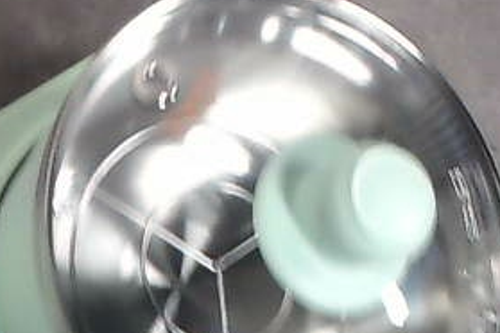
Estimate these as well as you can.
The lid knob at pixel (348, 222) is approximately 5cm in width.
